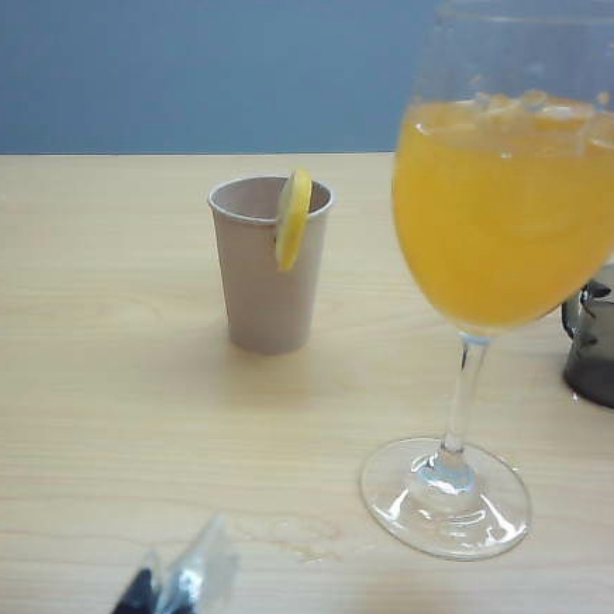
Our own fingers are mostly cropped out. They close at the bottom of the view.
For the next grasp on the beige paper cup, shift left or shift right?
right
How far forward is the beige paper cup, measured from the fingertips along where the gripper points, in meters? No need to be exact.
0.26
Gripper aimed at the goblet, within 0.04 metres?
no
